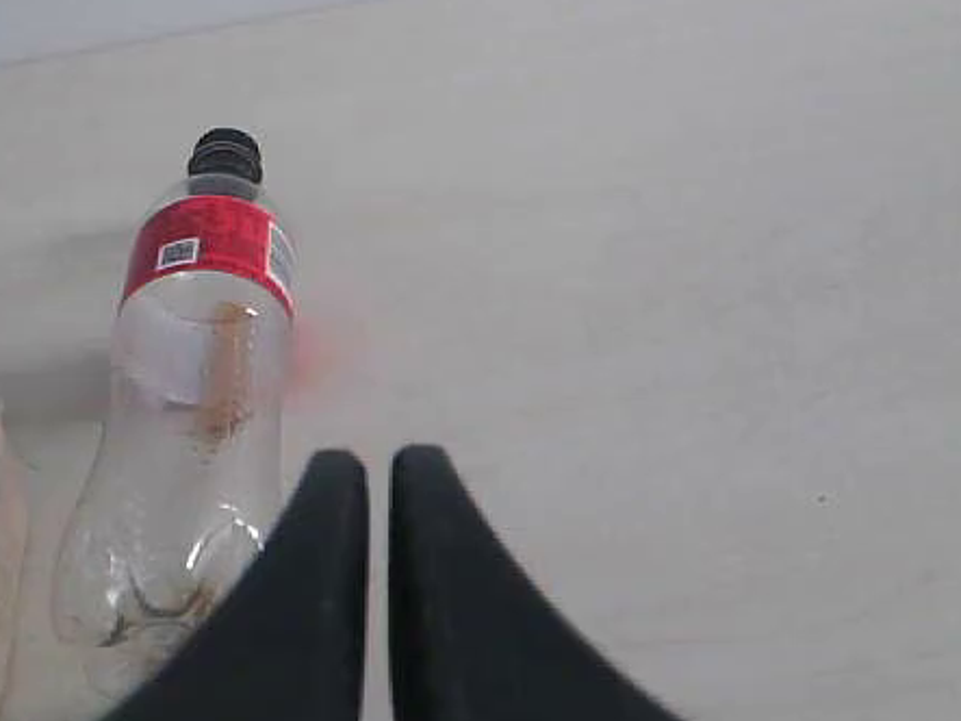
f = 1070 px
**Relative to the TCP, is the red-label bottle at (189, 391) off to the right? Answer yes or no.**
No.

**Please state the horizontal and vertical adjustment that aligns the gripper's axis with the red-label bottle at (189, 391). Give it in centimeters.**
Left: 6.4 cm, then down: 10.5 cm.

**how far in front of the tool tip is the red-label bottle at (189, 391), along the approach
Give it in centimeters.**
22.3 cm.

